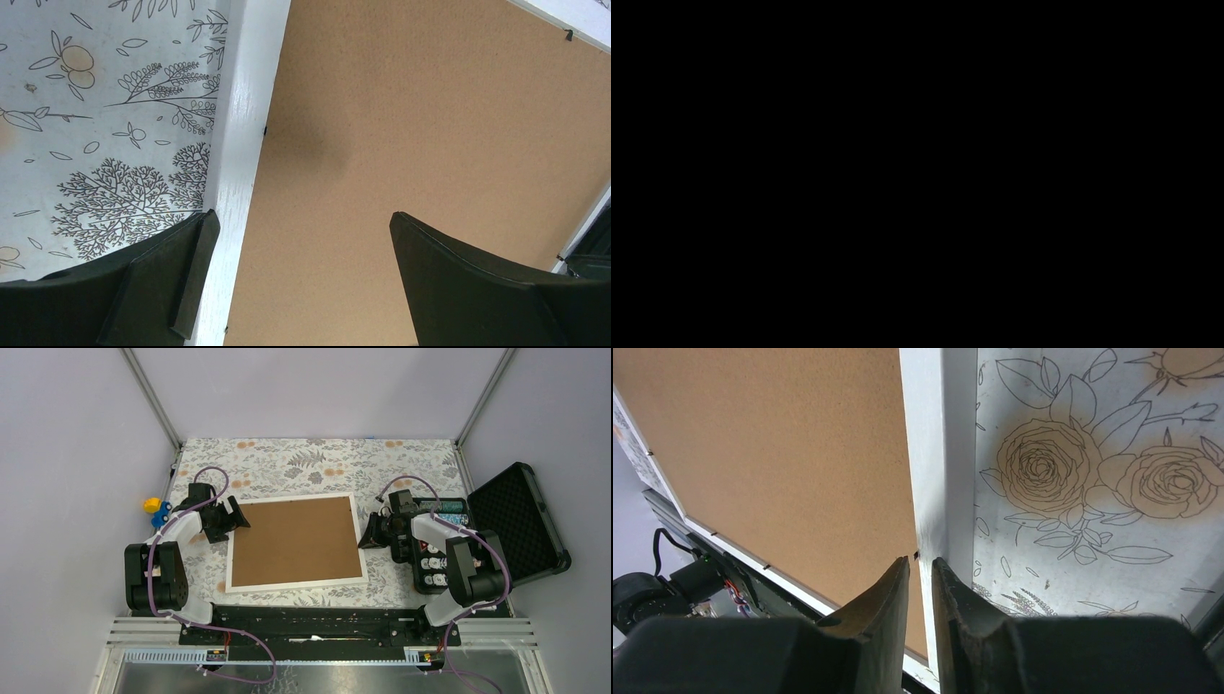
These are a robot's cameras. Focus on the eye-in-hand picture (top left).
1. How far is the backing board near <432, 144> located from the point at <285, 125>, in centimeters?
Approx. 10.6 cm.
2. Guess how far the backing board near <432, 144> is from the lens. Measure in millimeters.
Approx. 208 mm.
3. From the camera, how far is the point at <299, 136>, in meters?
Approx. 0.170 m.
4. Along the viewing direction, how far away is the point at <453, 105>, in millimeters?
Approx. 201 mm.
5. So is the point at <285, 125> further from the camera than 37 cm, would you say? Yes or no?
No.
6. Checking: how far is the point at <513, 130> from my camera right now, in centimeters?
Approx. 23.5 cm.
